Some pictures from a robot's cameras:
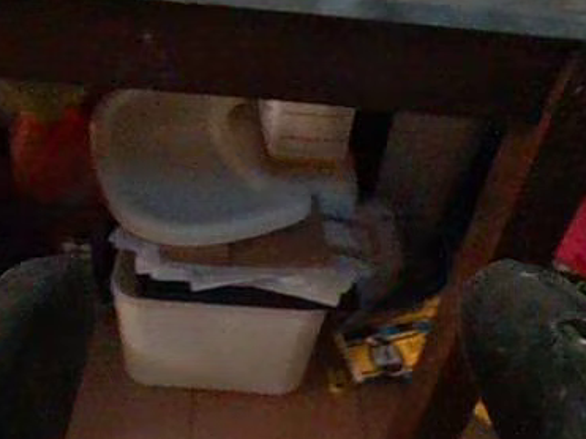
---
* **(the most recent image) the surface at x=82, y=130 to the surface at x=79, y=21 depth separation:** 558 mm
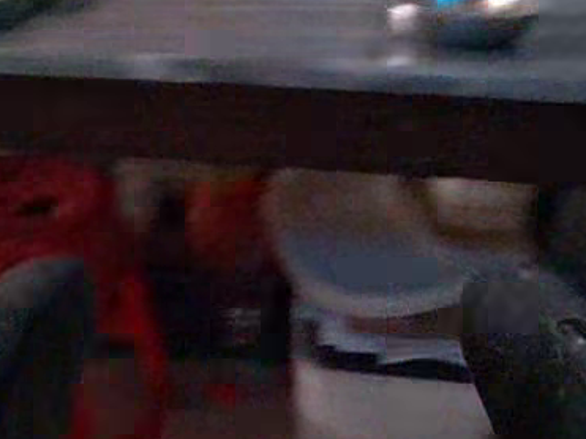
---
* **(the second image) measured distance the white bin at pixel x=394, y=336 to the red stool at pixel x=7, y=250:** 496 mm
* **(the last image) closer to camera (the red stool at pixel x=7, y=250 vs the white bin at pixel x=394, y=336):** the red stool
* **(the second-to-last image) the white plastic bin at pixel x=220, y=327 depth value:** 885 mm
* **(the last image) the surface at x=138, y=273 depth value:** 861 mm
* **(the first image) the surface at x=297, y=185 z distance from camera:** 959 mm
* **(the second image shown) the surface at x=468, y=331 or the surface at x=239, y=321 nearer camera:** the surface at x=468, y=331
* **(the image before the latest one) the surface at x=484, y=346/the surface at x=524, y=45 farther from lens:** the surface at x=524, y=45
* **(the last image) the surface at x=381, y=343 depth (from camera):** 860 mm
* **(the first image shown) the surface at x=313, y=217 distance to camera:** 951 mm
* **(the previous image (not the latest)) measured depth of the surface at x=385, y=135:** 1070 mm
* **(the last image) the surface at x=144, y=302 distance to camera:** 891 mm
